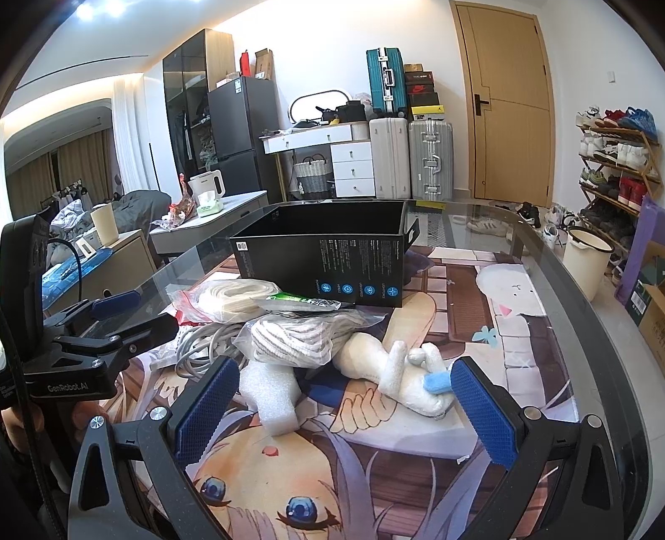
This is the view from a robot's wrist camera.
For this image, determine the depth of the tabletop at (x=563, y=290). Tell me briefly. The depth is 21.9 centimeters.
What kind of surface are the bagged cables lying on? They are lying on a table covered with a colourful cartoon-style print.
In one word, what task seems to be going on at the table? Sorting
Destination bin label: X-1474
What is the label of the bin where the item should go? Bin X-1474
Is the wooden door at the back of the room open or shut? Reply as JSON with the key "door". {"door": "shut"}
Measure how far the printed mat at (x=459, y=478) and the spot at (x=399, y=374) are from each other. Tell me briefly. The distance is about 7.7 centimeters.
